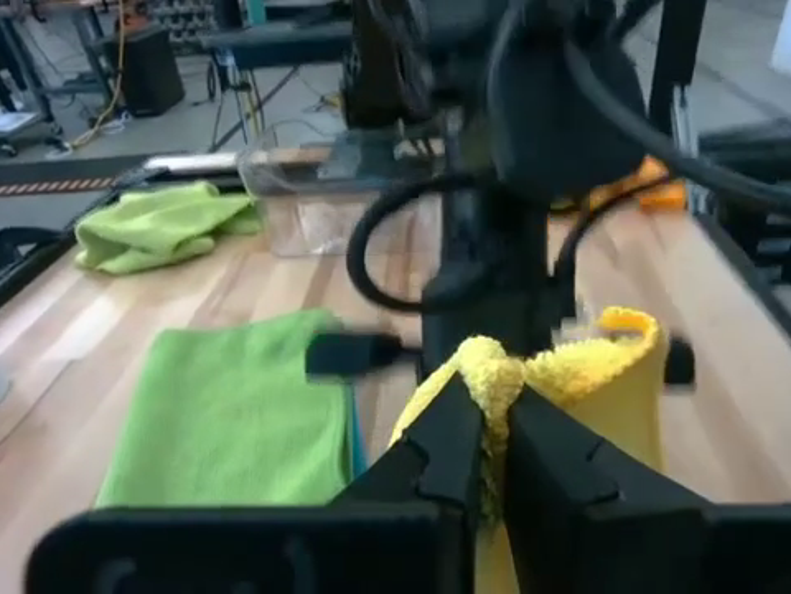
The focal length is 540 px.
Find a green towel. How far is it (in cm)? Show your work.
Position in the image: (236, 436)
Edges: (131, 410), (348, 406)
Span in pixels = sqrt((348 - 131)^2 + (410 - 406)^2) = 217 px
Actual span: about 14.7 cm
Depth = focal length * actual span / span in pixels = 540 * 14.7 / 217 = 36.6 cm
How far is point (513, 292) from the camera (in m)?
0.210
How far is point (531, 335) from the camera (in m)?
0.210
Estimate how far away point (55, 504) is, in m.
0.341
